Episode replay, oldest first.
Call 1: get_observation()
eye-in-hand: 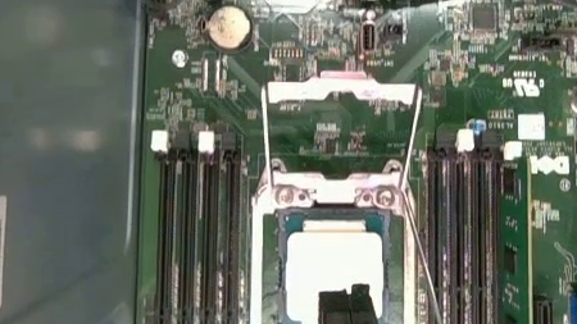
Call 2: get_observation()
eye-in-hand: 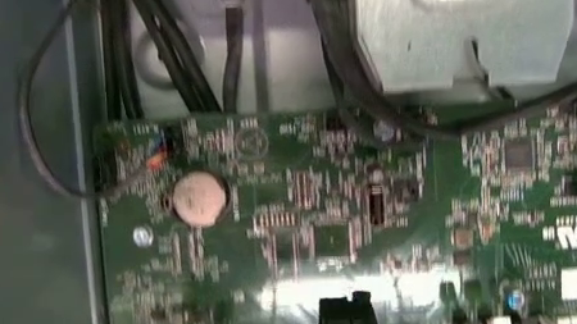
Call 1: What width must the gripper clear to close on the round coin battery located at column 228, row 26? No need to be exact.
It measures about 1 inch.
